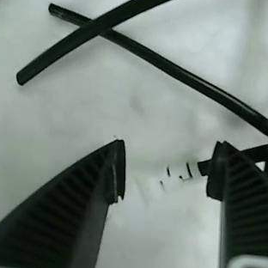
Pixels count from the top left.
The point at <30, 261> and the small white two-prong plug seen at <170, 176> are 8 cm apart.
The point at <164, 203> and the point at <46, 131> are 6 cm apart.
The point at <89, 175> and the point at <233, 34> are 7 cm apart.
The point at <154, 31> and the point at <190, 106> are 3 cm apart.
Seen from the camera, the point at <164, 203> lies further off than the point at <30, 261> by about 7 cm.
